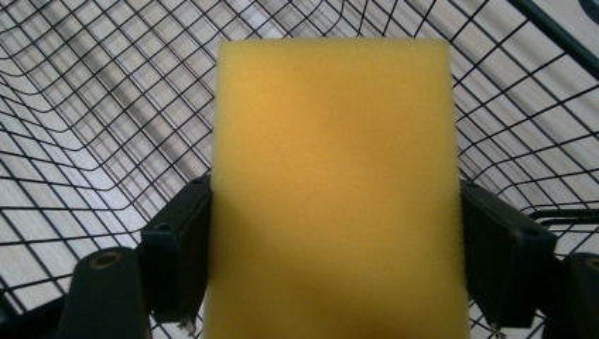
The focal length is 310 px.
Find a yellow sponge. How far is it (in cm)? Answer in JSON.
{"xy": [332, 184], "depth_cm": 7.8}
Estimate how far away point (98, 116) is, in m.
0.16
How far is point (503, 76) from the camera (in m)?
0.16
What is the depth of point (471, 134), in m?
0.15
